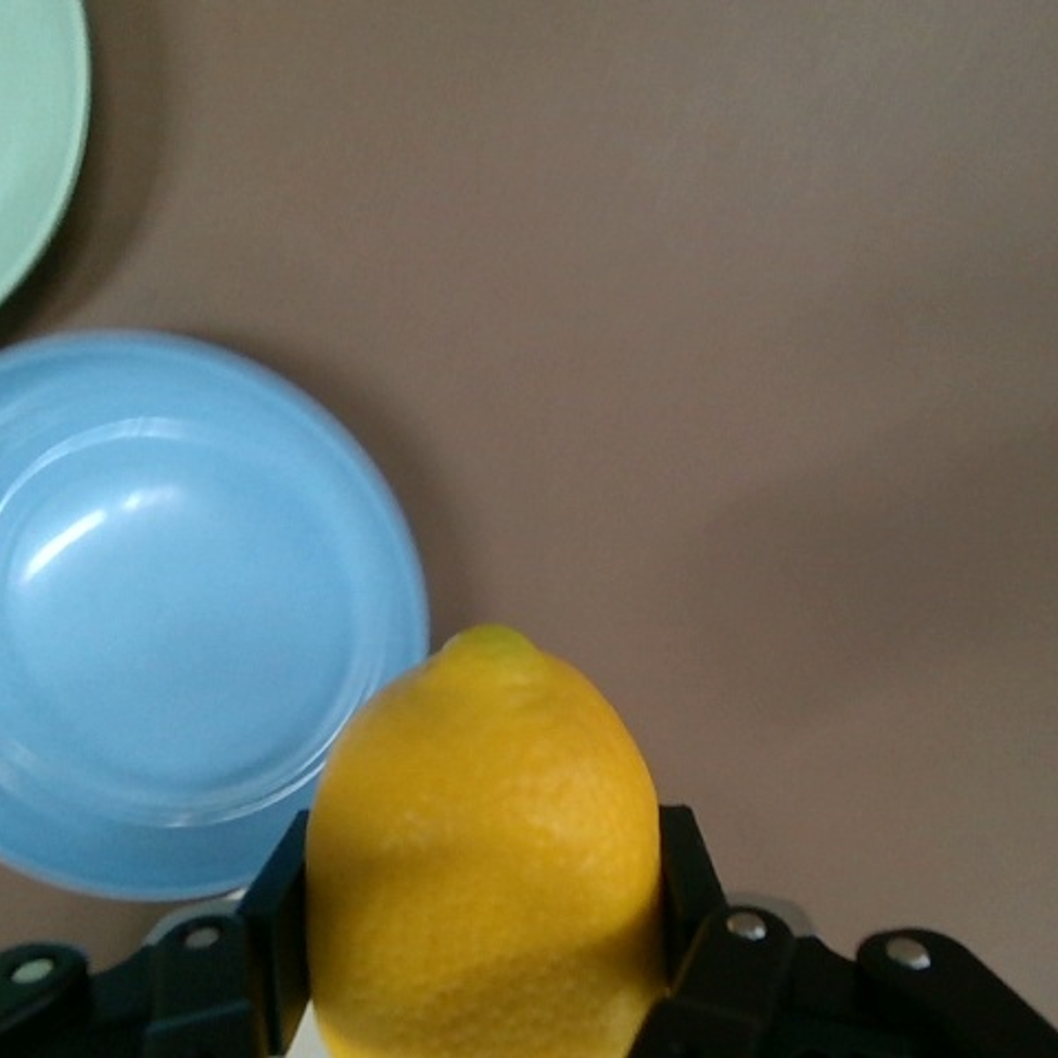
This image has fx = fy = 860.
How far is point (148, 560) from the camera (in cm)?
30.3
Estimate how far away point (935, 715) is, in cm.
32.5
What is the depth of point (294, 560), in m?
0.302
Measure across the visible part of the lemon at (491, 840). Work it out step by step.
Actual span ≈ 5.4 cm
Edges: (307, 840), (657, 840)
Apparent span = 657 - 307 = 350 px
